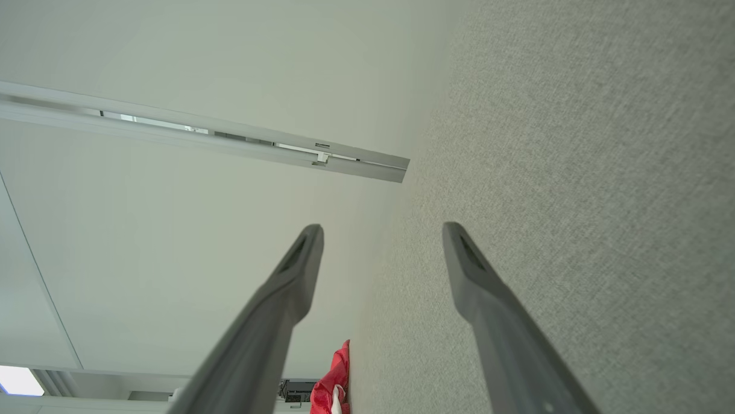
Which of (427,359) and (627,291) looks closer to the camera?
(627,291)

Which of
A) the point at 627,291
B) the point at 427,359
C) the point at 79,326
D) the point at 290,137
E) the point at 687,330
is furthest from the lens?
the point at 79,326

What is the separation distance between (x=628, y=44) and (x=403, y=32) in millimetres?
573

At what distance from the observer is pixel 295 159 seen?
75.7cm

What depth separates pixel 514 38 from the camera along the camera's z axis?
221 millimetres

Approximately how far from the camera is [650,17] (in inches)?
4.88

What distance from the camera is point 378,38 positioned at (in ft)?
2.055

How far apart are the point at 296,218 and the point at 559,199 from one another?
754mm

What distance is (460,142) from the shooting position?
0.275 meters

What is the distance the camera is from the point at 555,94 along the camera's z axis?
172mm

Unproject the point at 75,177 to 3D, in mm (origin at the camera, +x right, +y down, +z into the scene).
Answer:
(-734, -75, 727)

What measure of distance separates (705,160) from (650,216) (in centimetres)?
2.7

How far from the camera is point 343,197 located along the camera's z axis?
0.824m

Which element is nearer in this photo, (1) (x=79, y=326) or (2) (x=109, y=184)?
(2) (x=109, y=184)

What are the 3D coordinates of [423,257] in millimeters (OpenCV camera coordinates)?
(60, 54, 313)

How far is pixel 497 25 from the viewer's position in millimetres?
247

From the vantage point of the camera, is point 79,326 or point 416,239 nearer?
point 416,239

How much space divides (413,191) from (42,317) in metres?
1.338

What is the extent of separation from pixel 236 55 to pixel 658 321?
741 millimetres

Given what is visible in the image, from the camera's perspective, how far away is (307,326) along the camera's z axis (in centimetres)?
108.8

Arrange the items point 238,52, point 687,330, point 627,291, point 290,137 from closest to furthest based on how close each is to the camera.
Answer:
point 687,330 < point 627,291 < point 238,52 < point 290,137

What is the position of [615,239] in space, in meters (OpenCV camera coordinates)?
(0.111, 0.014, 0.128)

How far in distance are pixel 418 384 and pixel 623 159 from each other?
0.259 meters
